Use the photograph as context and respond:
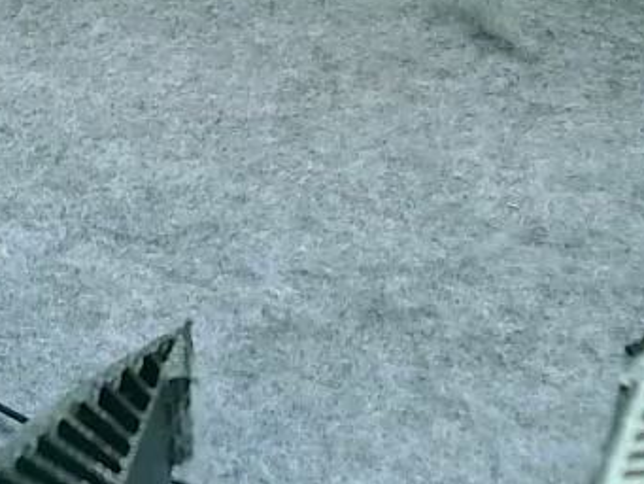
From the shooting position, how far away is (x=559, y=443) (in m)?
0.194

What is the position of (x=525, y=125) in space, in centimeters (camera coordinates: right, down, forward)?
(5.7, -3.3, 24.9)

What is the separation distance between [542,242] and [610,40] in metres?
0.081

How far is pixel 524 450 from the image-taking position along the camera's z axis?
19.3cm

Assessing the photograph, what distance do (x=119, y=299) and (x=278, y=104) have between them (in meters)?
0.080

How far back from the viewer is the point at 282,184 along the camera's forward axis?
0.782ft

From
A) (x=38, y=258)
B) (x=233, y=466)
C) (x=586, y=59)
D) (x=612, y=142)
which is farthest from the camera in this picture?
(x=586, y=59)

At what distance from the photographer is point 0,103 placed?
0.260 meters

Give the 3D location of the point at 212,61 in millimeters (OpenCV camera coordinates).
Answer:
(-35, -58, 269)

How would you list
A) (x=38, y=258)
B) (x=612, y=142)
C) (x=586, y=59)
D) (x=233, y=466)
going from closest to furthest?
(x=233, y=466)
(x=38, y=258)
(x=612, y=142)
(x=586, y=59)

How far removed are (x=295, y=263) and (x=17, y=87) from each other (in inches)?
4.49

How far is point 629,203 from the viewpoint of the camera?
23.2 centimetres

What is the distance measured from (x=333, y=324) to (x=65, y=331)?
6.8 cm

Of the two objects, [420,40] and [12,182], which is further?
[420,40]

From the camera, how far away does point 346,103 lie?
0.843 feet

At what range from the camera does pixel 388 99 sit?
257 millimetres

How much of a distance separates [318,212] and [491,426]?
7.2 cm

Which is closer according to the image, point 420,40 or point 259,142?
point 259,142

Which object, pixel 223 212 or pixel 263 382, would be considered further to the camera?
pixel 223 212

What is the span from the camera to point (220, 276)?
0.220 metres

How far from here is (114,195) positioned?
0.237 metres

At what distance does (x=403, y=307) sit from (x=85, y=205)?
93 millimetres

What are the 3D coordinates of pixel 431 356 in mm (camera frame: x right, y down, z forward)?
(25, 27, 206)
